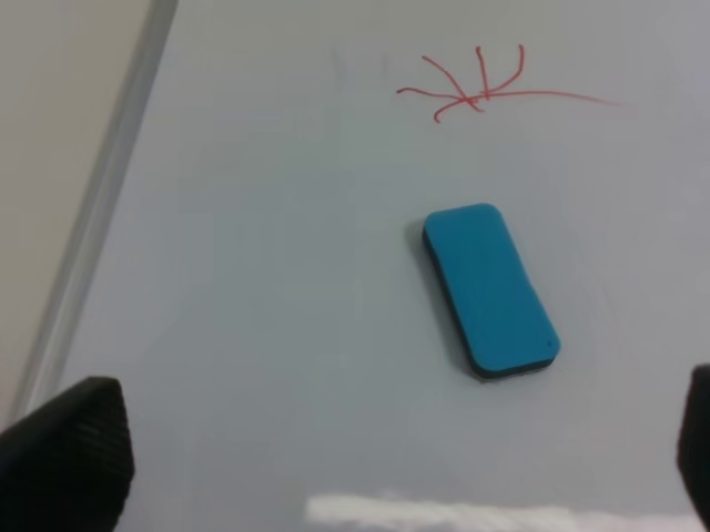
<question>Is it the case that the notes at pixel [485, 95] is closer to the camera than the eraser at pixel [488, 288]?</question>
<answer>No</answer>
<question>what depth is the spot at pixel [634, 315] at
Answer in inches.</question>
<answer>Maybe 15.0 inches.</answer>
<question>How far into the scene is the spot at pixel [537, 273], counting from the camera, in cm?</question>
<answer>39.6 centimeters or so.</answer>
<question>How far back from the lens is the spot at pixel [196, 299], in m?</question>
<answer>Close to 0.393 meters.</answer>
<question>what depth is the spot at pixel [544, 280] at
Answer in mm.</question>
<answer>Looks like 393 millimeters.</answer>
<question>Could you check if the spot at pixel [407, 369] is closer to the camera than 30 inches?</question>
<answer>Yes</answer>
